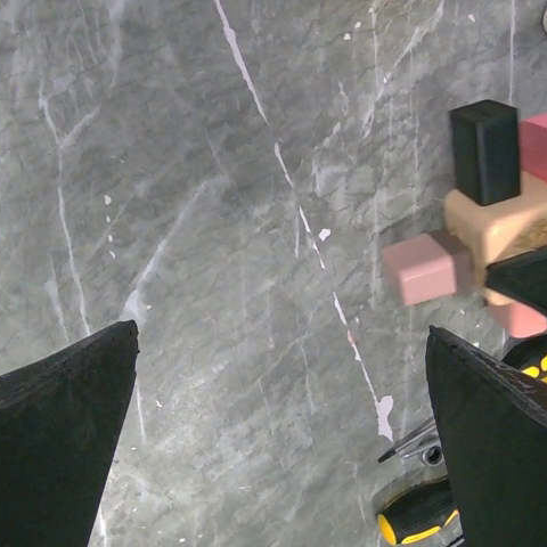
Does a 30cm forward stroke of the gripper leave the fingertips short of the beige cube socket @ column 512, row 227? Reply YES or NO.
Answer:
NO
Does the gripper move away from the beige cube socket when it travels right? Reply YES or NO.
Answer:
NO
